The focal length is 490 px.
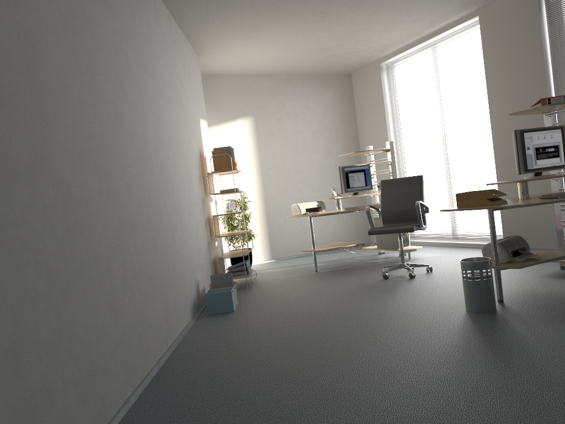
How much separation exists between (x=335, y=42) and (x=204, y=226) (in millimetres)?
3181

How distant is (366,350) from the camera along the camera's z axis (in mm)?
2974

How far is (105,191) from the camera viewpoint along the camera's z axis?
264cm

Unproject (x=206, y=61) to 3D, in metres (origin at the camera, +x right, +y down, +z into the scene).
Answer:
(-1.06, -2.09, 6.77)

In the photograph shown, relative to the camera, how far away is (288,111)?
8.03 meters

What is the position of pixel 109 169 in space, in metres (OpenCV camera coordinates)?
(-0.97, -0.24, 2.75)

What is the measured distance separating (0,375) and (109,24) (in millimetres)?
2266

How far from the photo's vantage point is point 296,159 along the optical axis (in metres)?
8.07

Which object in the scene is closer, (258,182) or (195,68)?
(195,68)

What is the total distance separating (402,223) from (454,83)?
254 cm

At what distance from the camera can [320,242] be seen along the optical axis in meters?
8.23

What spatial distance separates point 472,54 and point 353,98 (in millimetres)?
2488

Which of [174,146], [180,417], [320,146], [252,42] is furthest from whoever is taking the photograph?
[320,146]

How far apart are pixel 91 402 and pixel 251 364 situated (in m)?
1.05

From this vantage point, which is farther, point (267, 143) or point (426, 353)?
point (267, 143)

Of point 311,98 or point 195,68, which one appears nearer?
point 195,68

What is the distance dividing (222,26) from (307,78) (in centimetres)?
287

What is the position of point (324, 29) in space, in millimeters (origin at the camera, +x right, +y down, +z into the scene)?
(524, -2263, 6071)

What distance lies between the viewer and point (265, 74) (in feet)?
25.8

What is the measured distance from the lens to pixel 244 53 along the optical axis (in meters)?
6.63

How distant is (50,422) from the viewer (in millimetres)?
1821

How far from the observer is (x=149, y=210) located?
11.3ft

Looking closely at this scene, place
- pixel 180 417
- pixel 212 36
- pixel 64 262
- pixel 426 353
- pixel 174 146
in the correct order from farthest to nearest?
pixel 212 36
pixel 174 146
pixel 426 353
pixel 180 417
pixel 64 262
